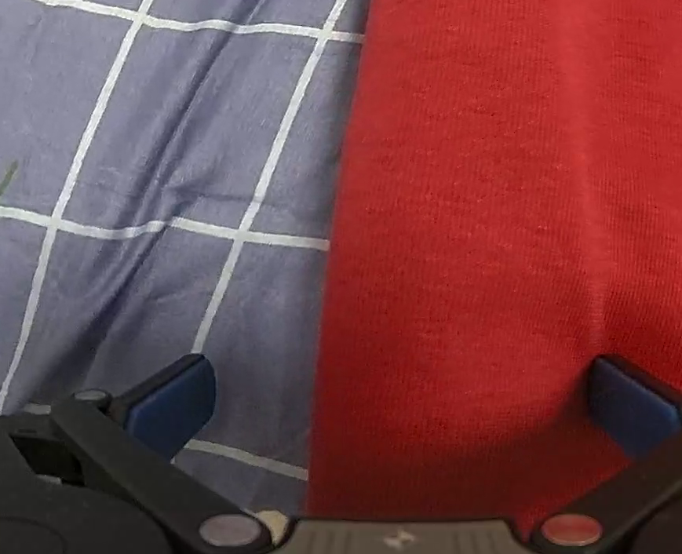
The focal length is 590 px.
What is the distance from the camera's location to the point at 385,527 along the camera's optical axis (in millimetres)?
65

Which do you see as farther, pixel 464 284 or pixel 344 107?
pixel 344 107

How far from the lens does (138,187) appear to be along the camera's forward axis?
16.3cm

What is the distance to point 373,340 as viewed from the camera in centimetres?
11.8

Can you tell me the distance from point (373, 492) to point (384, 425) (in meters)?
0.016

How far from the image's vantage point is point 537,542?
60 mm

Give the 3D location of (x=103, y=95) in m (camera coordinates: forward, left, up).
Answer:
(0.160, 0.073, 0.053)

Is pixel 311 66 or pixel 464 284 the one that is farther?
pixel 311 66

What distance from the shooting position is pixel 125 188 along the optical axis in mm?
162

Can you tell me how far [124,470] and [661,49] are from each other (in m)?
0.157

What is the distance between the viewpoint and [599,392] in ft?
0.393

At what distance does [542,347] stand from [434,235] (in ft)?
0.109

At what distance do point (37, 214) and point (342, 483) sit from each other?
0.115 meters

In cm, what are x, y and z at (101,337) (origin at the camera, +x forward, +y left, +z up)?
(16.4, 7.2, -1.9)

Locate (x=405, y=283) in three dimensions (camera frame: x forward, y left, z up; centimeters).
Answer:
(11.6, -1.3, -0.1)

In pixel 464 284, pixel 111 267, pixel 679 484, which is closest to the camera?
pixel 679 484

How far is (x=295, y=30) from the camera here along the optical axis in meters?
0.170

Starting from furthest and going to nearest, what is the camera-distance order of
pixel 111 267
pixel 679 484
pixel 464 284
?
pixel 111 267 > pixel 464 284 > pixel 679 484

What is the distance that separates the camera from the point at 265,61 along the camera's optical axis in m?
0.169

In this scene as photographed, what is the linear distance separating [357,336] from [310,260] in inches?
2.22

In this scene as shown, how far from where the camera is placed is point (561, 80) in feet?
0.392

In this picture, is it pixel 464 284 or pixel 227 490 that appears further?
pixel 227 490

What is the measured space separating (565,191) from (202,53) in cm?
11.5
